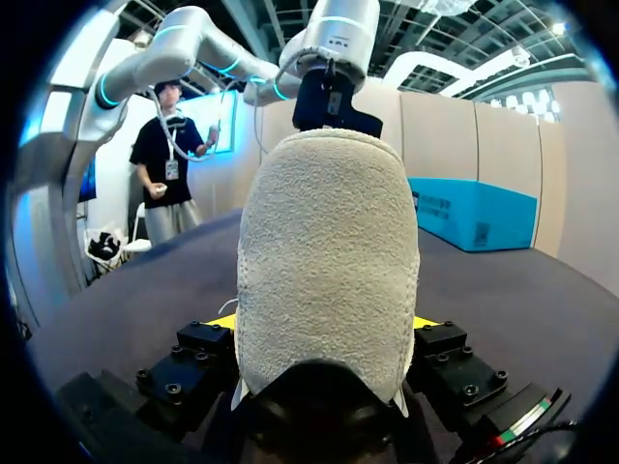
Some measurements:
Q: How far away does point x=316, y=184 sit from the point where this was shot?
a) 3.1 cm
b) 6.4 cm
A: b)
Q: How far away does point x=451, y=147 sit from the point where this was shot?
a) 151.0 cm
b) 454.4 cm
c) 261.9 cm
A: a)
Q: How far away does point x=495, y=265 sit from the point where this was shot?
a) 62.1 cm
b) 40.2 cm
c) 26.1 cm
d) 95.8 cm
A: c)
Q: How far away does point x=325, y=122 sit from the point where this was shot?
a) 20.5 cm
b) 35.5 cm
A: a)
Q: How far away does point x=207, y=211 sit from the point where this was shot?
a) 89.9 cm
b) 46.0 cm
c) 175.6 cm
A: c)
